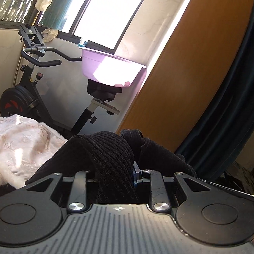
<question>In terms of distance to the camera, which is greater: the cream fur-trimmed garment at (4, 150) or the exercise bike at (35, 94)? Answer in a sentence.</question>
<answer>That would be the exercise bike.</answer>
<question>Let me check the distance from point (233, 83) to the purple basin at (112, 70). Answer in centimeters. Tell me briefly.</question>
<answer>roughly 62.4 cm</answer>
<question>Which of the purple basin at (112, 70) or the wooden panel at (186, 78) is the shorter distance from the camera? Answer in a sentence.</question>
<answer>Pretty sure it's the wooden panel.</answer>
